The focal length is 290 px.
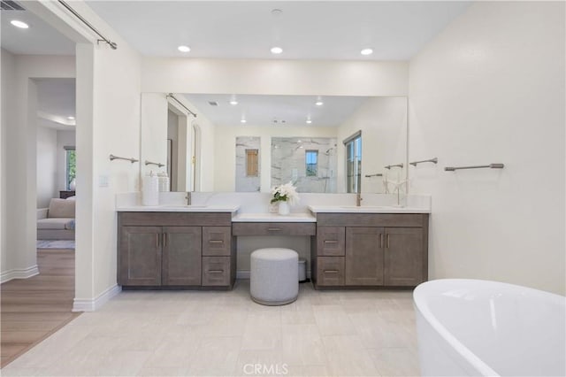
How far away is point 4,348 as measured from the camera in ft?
6.18

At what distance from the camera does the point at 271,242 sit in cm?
343

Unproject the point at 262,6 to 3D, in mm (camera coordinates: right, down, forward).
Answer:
(-167, -1461, 2314)

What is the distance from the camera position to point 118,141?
284 cm

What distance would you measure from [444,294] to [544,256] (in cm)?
68

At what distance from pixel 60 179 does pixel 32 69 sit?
4.82 m

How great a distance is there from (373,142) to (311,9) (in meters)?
1.68

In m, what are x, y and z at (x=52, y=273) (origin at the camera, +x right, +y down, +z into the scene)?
(-2.82, 1.03, 3.52)

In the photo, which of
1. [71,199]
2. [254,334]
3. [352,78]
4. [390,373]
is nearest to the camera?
[390,373]

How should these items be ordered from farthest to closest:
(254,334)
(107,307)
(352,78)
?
(352,78) > (107,307) > (254,334)

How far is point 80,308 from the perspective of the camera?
8.07 ft

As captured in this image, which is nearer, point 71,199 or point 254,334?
point 254,334

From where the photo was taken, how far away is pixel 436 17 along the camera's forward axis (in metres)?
2.45

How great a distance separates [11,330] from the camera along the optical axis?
2117mm

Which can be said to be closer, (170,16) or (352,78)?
(170,16)

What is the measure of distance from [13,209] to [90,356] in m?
2.53

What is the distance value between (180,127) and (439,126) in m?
2.80

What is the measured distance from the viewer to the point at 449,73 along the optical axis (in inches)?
101

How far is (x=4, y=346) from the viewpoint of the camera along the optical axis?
6.25 ft

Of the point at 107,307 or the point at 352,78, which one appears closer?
the point at 107,307

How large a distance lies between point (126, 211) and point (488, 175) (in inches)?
124

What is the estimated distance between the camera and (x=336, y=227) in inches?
115

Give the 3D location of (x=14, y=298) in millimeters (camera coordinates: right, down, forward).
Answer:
(-2534, 1039, 2719)
